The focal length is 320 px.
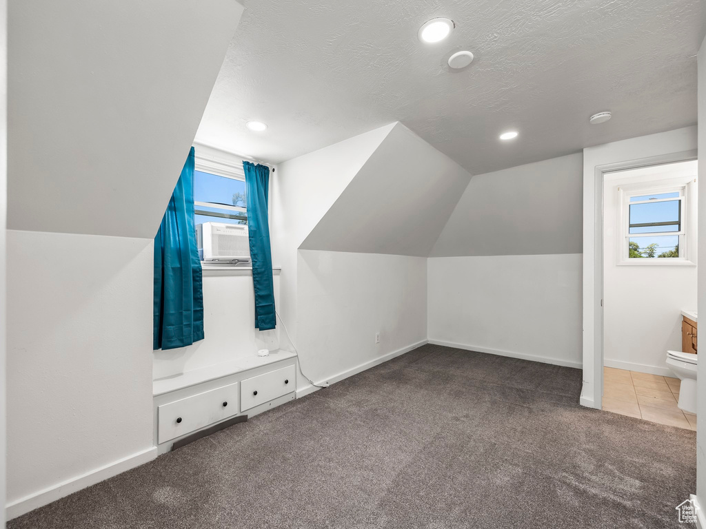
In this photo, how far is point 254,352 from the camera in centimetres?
305

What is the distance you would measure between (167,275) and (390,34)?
6.76ft

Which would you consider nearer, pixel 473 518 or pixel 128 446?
pixel 473 518

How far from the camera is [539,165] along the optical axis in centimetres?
330

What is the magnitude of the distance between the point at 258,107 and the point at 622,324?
4.37 m

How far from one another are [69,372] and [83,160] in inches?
43.7

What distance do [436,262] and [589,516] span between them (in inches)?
142

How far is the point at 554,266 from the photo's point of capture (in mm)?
3996

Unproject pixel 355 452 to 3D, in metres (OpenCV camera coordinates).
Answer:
(0.02, 1.20, 2.07)

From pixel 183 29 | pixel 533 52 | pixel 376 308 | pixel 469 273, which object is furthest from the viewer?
pixel 469 273

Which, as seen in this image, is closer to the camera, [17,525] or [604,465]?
[17,525]

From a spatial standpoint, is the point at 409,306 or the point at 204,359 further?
the point at 409,306

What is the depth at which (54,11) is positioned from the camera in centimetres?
112

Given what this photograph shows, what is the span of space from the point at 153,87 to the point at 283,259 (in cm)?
189

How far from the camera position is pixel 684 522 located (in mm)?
1490

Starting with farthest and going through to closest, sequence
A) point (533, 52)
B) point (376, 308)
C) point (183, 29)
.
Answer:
point (376, 308), point (533, 52), point (183, 29)

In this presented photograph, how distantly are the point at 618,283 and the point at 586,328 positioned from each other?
56.2 inches

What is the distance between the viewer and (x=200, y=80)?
1.51m

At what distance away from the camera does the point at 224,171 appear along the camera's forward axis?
2939mm

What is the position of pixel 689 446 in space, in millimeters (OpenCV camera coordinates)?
(2179, 1180, 2096)

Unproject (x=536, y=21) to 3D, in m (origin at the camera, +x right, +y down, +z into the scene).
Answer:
(0.82, -1.08, 1.44)

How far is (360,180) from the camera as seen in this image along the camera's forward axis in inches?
109

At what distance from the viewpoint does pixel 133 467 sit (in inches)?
76.0
